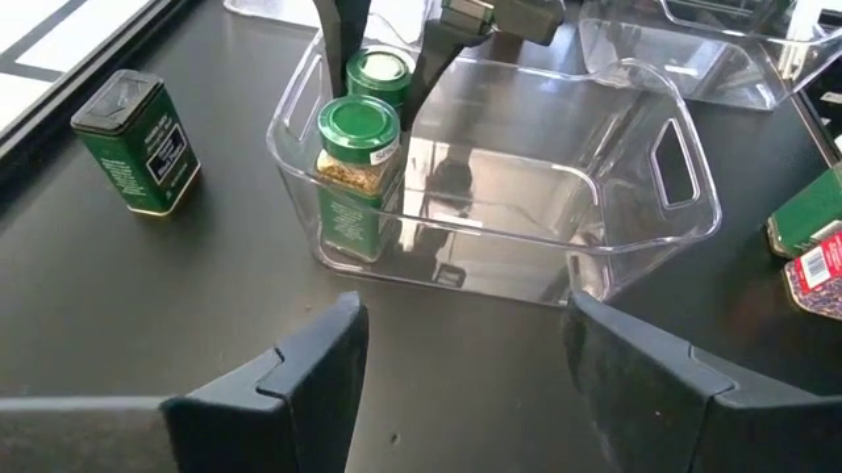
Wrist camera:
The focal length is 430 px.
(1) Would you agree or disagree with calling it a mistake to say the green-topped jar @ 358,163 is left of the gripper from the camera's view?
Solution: disagree
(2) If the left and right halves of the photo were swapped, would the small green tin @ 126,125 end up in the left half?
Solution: no
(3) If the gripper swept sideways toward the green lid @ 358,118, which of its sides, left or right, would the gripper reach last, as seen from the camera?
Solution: left
